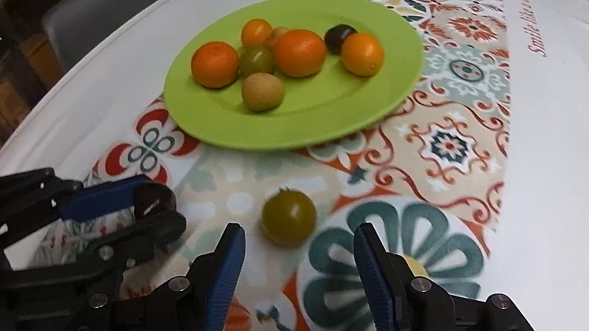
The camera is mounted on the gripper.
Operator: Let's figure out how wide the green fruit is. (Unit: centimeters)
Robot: 2.7 cm
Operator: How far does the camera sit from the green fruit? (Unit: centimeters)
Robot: 13.1 cm
